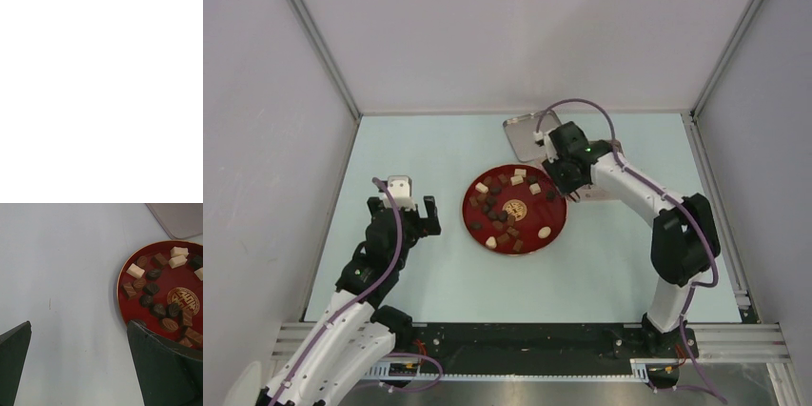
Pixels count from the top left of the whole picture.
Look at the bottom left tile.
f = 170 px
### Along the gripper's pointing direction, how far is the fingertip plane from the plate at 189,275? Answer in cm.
Approximately 21.7 cm.

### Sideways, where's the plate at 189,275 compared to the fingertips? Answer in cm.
I'd say 25.7 cm right.

